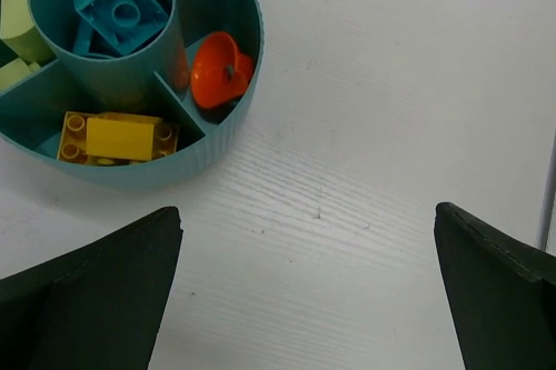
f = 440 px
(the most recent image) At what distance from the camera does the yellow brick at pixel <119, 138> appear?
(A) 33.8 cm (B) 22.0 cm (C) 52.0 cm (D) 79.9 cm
(B) 22.0 cm

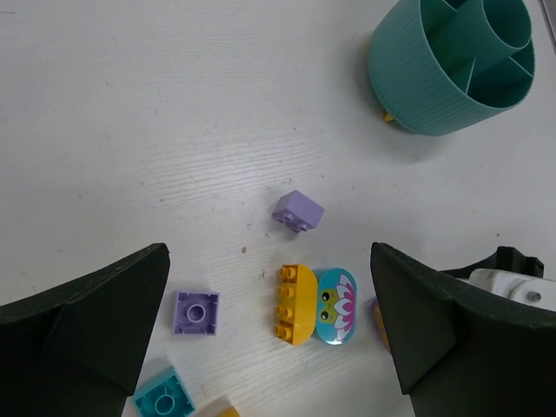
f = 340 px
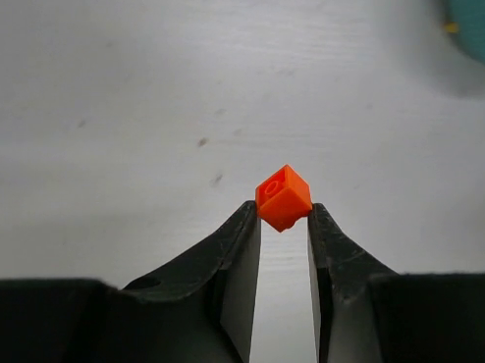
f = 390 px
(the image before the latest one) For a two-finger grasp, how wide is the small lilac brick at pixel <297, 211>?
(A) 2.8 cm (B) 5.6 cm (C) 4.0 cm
(C) 4.0 cm

